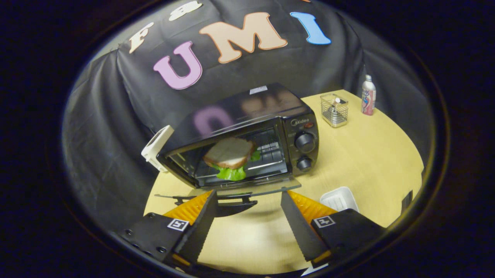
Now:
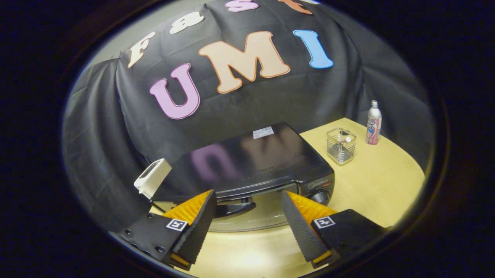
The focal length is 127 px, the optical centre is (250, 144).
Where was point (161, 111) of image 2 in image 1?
[165, 84]
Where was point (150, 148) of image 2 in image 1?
[155, 119]
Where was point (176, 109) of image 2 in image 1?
[180, 80]
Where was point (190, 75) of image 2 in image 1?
[192, 50]
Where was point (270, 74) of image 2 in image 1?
[267, 46]
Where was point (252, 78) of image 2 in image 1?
[251, 50]
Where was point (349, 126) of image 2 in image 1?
[346, 95]
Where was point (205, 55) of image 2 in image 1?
[205, 34]
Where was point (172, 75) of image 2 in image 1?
[175, 52]
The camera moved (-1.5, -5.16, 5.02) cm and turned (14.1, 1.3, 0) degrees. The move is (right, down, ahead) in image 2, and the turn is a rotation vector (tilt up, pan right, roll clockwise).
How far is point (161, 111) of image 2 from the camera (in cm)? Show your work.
In image 1: (165, 84)
Lens distortion: too large to triangulate
Depth by eye ≈ 57.1 cm
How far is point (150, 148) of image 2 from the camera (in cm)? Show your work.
In image 1: (155, 119)
Lens distortion: too large to triangulate
Depth by eye ≈ 65.4 cm
